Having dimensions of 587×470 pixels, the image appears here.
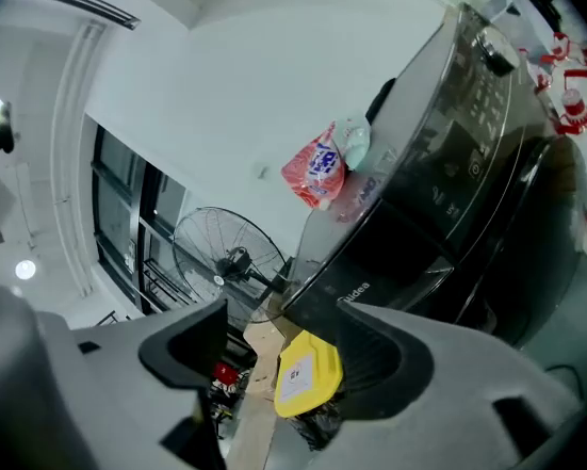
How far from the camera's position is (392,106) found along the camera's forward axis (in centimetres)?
25.6

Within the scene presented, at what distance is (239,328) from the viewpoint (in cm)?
203.5

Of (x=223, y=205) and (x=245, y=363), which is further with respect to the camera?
(x=245, y=363)

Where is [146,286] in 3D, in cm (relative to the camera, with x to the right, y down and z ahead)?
(-260.3, 96.9, 216.7)

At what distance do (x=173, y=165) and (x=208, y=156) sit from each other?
358 mm

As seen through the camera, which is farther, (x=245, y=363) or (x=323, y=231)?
(x=245, y=363)

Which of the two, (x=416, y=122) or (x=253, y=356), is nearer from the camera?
(x=416, y=122)

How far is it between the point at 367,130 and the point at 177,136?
128.5cm

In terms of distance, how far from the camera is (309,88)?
708mm

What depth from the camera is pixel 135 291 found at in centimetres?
222.9

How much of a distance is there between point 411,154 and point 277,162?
86.9 centimetres

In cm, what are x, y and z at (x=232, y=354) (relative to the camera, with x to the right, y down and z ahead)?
(-100.9, 209.6, 234.0)

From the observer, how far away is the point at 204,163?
95.3 cm

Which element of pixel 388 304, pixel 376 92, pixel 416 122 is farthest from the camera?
pixel 376 92

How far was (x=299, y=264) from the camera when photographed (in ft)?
0.852

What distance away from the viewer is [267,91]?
0.734 metres

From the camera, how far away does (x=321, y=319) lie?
8.67 inches

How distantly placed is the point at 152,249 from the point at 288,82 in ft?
8.396

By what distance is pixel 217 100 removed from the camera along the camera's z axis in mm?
776

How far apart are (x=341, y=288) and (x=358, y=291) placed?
0.84 inches

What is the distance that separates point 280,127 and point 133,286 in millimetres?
3578

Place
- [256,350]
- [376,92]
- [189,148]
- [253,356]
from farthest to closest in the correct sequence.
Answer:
[253,356] → [256,350] → [189,148] → [376,92]

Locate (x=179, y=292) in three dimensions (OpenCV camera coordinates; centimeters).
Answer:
(-164.8, 87.2, 196.9)
